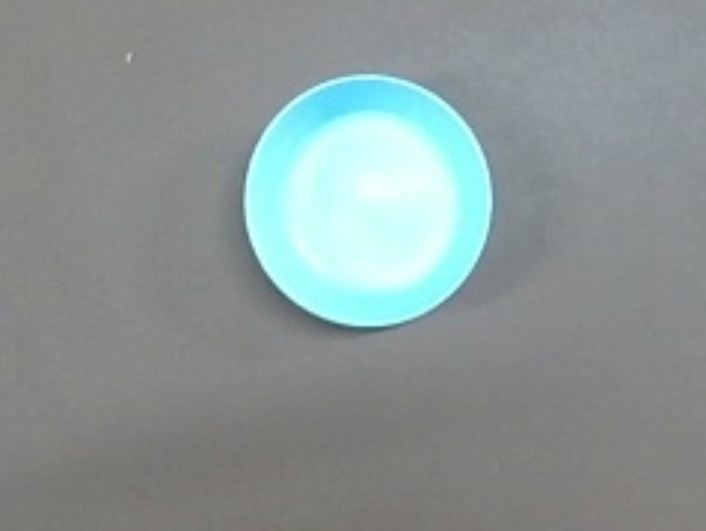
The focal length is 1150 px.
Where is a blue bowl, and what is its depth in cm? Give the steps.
Location: (369, 176)
Edges: (369, 75), (369, 327)
Span in the image = 327 - 75 = 252 px
Actual span ≈ 12.5 cm
Distance = focal length * actual span / span in the image = 1150 * 12.5 / 252 = 57.0 cm
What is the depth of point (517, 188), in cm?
60.0
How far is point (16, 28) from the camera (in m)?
0.59
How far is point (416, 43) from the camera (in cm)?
58.9
